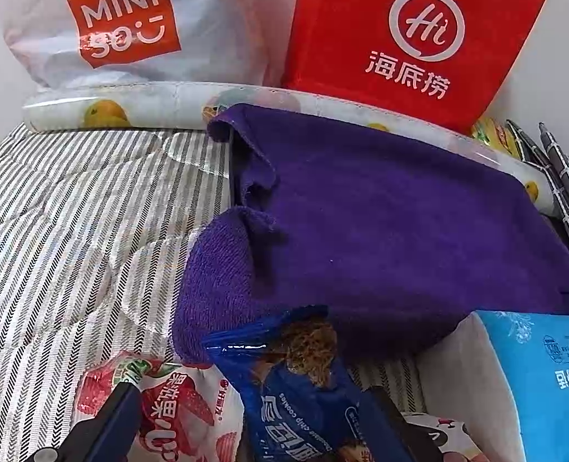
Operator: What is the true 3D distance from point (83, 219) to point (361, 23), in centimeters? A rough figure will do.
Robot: Approx. 30 centimeters.
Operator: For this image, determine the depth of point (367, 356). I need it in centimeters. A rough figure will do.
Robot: Approx. 15 centimeters.
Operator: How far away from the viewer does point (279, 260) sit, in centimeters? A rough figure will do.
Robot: Approx. 20 centimeters.
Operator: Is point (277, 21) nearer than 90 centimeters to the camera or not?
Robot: Yes.
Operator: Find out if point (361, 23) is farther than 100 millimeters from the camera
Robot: Yes.
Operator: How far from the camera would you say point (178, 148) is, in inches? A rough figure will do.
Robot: Approx. 11 inches.
